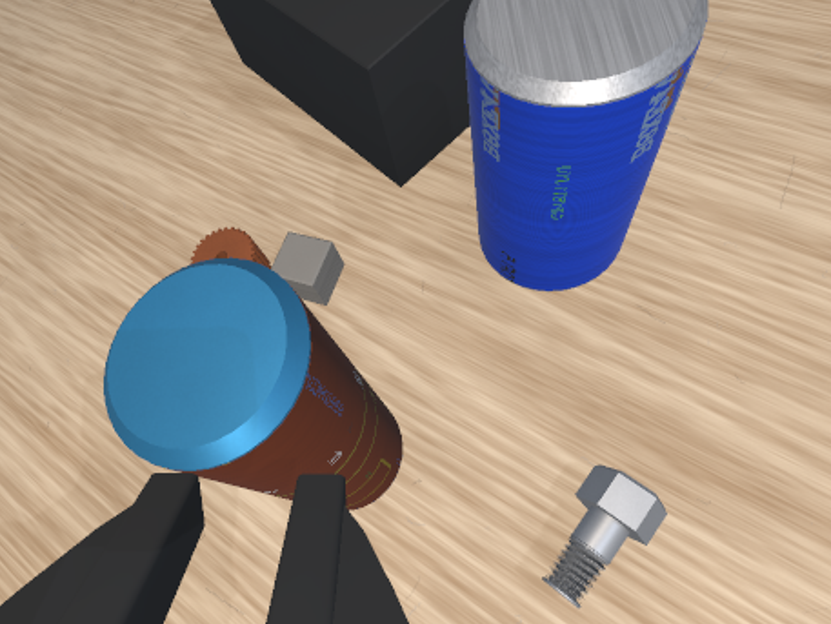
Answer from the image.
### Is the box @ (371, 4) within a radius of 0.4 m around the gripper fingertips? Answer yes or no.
Yes

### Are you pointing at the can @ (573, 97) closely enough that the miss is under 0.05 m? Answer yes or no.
No

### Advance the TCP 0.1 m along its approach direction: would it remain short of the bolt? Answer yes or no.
No

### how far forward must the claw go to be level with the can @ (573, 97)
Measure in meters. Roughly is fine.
0.07 m

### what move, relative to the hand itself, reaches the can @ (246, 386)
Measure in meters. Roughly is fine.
Left: 0.00 m; up: 0.01 m; forward: 0.02 m

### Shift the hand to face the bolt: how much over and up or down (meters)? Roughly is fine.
Right: 0.11 m; down: 0.07 m

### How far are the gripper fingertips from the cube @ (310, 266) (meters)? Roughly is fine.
0.17 m

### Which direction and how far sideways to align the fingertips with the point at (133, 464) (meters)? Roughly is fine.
Left: 0.09 m

